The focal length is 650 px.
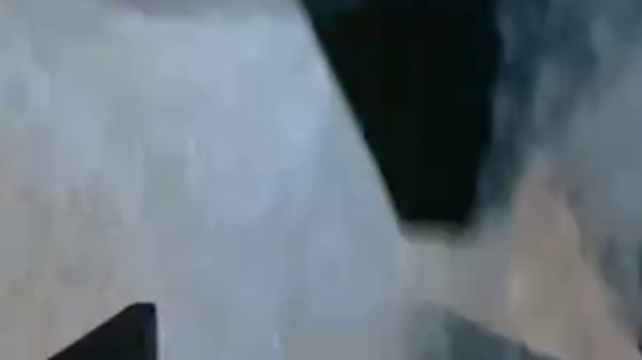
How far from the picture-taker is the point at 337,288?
323 millimetres

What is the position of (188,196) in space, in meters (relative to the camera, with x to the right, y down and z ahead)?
(-0.069, 0.008, 0.331)

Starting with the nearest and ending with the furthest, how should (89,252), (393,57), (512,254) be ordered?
1. (393,57)
2. (89,252)
3. (512,254)

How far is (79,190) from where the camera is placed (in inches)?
12.37

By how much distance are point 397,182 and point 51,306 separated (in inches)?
8.48

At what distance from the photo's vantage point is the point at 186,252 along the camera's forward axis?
310 mm

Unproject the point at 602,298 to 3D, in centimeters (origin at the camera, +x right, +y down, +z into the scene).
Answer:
(14.8, 6.4, 36.7)

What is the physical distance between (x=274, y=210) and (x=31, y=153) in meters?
0.130

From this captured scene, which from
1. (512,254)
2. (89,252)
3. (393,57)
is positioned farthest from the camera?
(512,254)

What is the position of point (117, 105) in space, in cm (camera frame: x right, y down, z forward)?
(-11.4, -4.2, 35.7)

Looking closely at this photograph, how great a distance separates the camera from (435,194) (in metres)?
0.114

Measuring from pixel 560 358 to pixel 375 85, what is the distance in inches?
10.63

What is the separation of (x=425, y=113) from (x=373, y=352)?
0.215m

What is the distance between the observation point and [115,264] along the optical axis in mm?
295

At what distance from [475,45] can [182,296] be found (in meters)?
0.217

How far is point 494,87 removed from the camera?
115mm

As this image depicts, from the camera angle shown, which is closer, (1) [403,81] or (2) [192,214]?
(1) [403,81]

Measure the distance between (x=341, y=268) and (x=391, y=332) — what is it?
0.132 ft

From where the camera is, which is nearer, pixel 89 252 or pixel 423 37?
pixel 423 37

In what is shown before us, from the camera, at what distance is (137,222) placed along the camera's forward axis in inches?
12.29

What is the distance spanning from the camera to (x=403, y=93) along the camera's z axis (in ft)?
0.358

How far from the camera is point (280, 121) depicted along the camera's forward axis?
38.3 cm

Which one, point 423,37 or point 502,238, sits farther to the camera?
point 502,238
